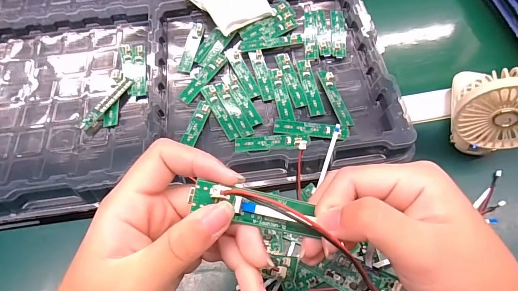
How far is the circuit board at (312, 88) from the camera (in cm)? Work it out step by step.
Opposite edges: (302, 59), (318, 116)
Actual span ≈ 7.2 cm
Apparent span = sqrt((318 - 302)^2 + (116 - 59)^2) = 59 px
Focal length ≈ 330 px
Distance from the camera = focal length * actual span / apparent span = 330 * 7.2 / 59 = 40.3 cm
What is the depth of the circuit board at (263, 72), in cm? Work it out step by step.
Opposite edges: (255, 51), (270, 100)
Actual span ≈ 6.7 cm
Apparent span = sqrt((270 - 255)^2 + (100 - 51)^2) = 51 px
Distance from the camera = focal length * actual span / apparent span = 330 * 6.7 / 51 = 43.4 cm
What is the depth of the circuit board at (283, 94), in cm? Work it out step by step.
Opposite edges: (274, 68), (288, 120)
Actual span ≈ 6.6 cm
Apparent span = sqrt((288 - 274)^2 + (120 - 68)^2) = 54 px
Distance from the camera = focal length * actual span / apparent span = 330 * 6.6 / 54 = 40.3 cm
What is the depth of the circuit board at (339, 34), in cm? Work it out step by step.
Opposite edges: (337, 10), (340, 58)
Actual span ≈ 6.4 cm
Apparent span = sqrt((340 - 337)^2 + (58 - 10)^2) = 48 px
Distance from the camera = focal length * actual span / apparent span = 330 * 6.4 / 48 = 44.0 cm
